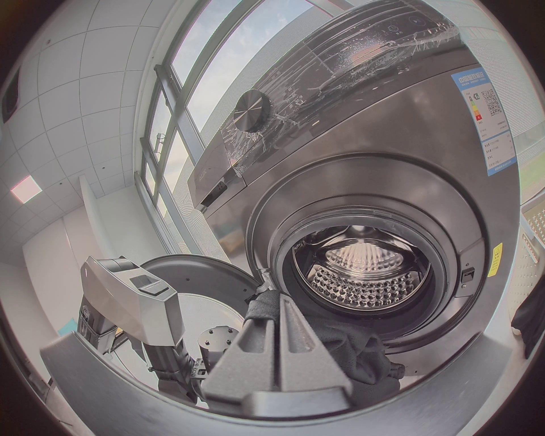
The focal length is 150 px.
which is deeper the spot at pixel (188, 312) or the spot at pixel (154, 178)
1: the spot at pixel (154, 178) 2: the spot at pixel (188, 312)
1
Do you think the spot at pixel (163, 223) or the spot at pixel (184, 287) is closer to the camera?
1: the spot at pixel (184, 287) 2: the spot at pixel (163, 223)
1
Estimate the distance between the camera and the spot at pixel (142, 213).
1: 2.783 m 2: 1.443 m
1
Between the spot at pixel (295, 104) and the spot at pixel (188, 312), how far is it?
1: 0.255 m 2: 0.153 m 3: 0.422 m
3
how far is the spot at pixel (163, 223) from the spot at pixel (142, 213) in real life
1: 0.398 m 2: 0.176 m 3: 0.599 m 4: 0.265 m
3
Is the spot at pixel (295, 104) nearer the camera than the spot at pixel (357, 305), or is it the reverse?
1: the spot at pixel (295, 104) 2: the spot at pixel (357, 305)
1
